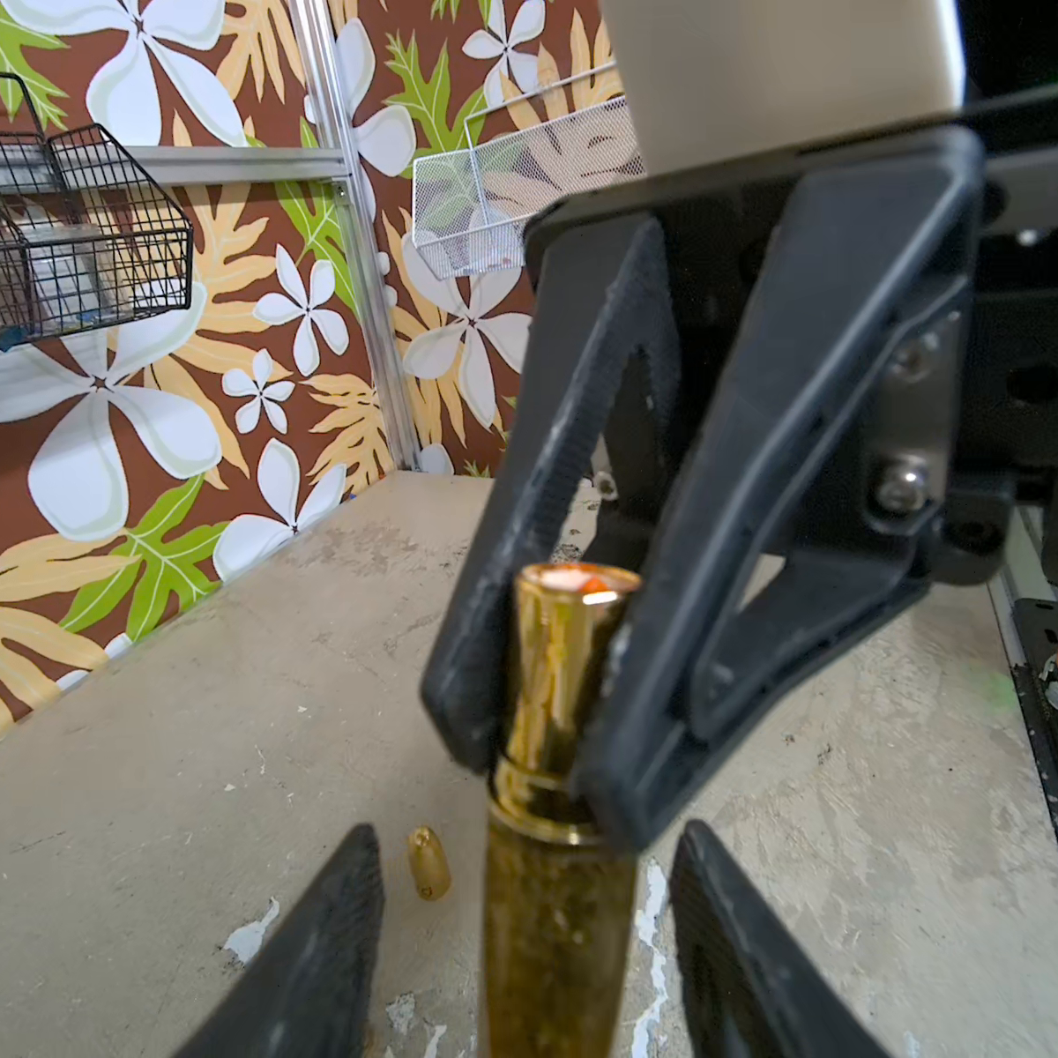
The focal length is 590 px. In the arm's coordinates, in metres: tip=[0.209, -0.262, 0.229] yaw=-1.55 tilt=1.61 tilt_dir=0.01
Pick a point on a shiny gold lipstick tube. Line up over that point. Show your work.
Shiny gold lipstick tube: at (537, 846)
Where the gripper would land: (535, 855)
Gap right in the picture ≈ 0.004 m
Gap up in the picture ≈ -0.020 m
Picture right, in the arm's axes = (cos(yaw), sin(yaw)) = (cos(-1.55), sin(-1.55)) = (0.021, -1.000)
Picture up, in the arm's axes = (-sin(yaw), cos(yaw)) = (1.000, 0.021)
Move = gap right · picture right + gap up · picture up = 0.004 · (0.021, -1.000) + (-0.020) · (1.000, 0.021) = (-0.020, -0.004) m
Target = tip + move = (0.209, -0.262) + (-0.020, -0.004) = (0.189, -0.266) m
Distance to move = √((-0.020)² + (-0.004)²) = 0.02040 m
Lined up before the move (within 0.02 m)? 0.02040 ≥ 0.02, so no
